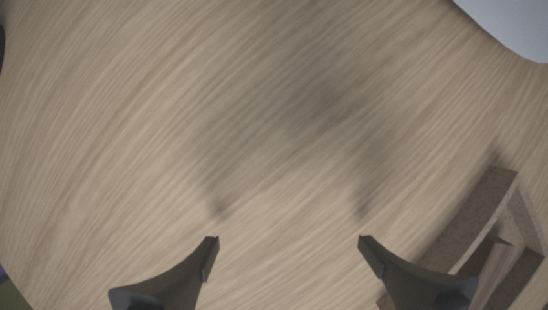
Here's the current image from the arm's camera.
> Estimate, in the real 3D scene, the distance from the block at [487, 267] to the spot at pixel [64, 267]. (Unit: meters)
approx 0.321 m
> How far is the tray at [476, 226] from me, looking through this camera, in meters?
It's about 0.113 m away.
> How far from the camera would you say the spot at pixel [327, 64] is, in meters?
Estimated at 0.126 m.
